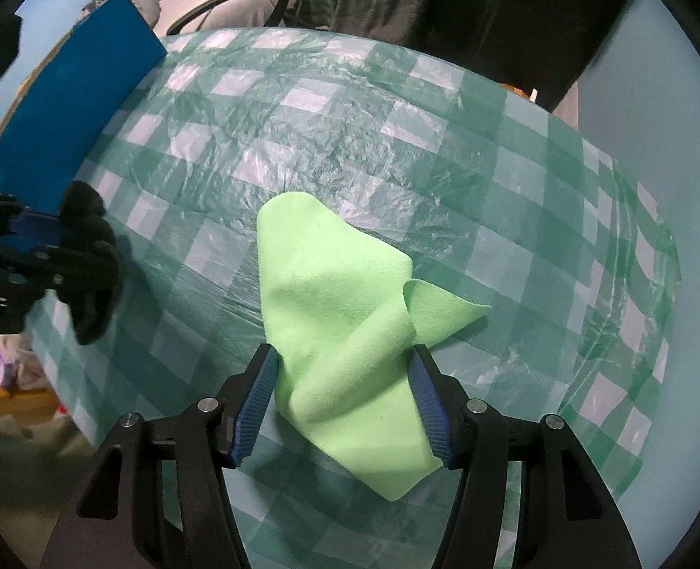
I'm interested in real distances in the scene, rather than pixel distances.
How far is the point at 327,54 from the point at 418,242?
16.1cm

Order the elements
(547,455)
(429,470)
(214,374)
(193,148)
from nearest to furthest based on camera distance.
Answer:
(547,455)
(429,470)
(214,374)
(193,148)

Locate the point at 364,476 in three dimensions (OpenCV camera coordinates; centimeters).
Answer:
(0.8, 9.1, 11.2)

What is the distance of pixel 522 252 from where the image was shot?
0.429 feet

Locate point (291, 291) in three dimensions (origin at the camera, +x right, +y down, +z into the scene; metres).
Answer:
(-0.026, 0.003, 0.124)

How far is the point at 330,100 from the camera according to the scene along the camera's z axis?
0.151 metres

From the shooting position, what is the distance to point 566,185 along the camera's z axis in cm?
13.4

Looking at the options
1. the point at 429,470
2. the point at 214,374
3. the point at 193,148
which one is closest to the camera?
the point at 429,470

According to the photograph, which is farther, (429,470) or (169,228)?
(169,228)

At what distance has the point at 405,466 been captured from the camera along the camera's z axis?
111mm

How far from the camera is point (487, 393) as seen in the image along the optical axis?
0.121 metres

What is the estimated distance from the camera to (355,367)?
0.111 meters

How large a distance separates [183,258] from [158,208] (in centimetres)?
4.5

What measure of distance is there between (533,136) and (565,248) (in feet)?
0.260

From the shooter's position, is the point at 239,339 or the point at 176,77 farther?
the point at 176,77

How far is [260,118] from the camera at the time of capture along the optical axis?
0.153 metres

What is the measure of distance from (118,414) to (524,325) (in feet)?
0.851

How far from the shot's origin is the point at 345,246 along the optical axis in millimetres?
128

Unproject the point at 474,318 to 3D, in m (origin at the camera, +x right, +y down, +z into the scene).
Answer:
(0.059, 0.016, 0.124)

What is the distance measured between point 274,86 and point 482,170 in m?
0.149

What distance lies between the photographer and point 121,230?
0.487ft

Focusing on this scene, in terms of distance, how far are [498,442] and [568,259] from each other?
0.126 metres

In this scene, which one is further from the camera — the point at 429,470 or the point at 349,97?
the point at 349,97
